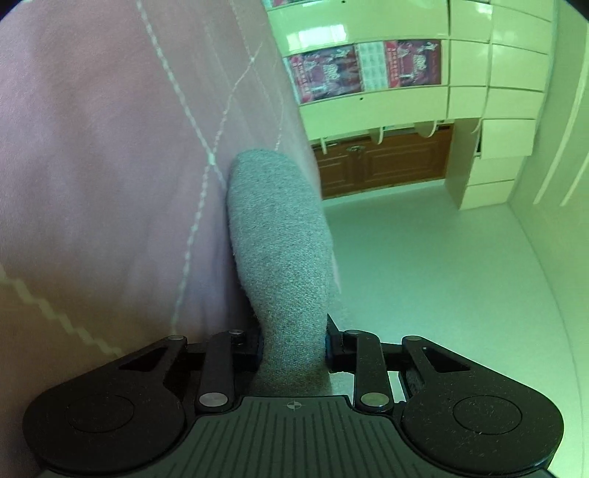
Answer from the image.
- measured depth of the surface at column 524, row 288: 217 cm
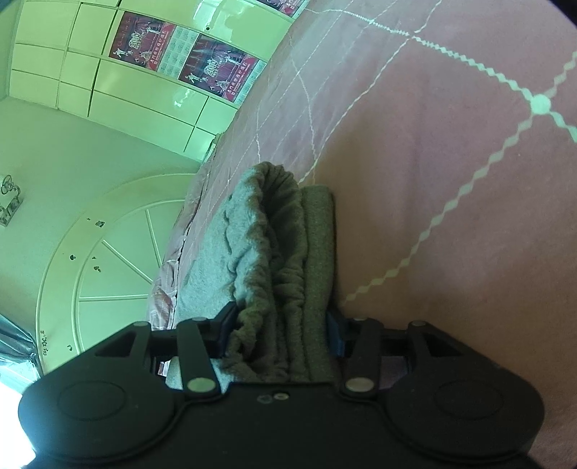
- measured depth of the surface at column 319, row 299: 13 cm
